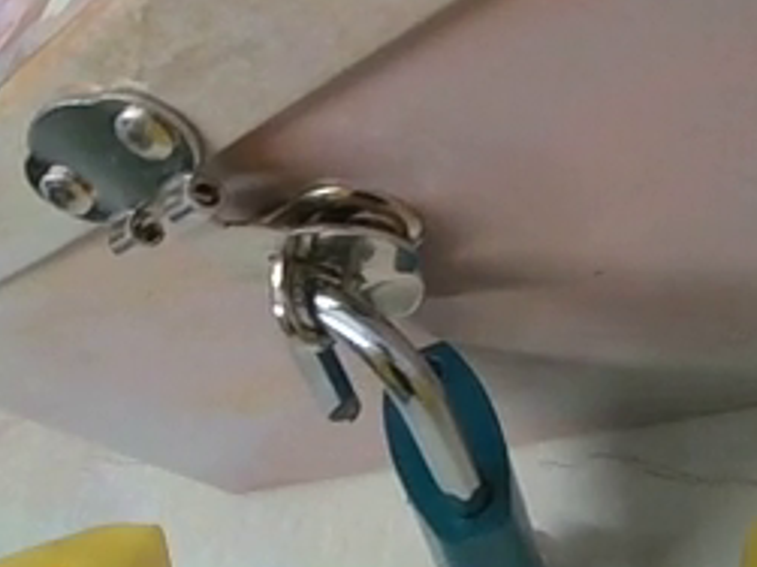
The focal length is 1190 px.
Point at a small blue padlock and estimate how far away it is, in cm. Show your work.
Location: (481, 517)
Opposite edges: (421, 524), (521, 491)
Apparent span = sqrt((521 - 421)^2 + (524 - 491)^2) = 105 px
True span ≈ 1.1 cm
Depth = focal length * true span / apparent span = 1190 * 1.1 / 105 = 12.5 cm
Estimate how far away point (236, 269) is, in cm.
12.1
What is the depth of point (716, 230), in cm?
10.0
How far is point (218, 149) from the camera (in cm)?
9.7
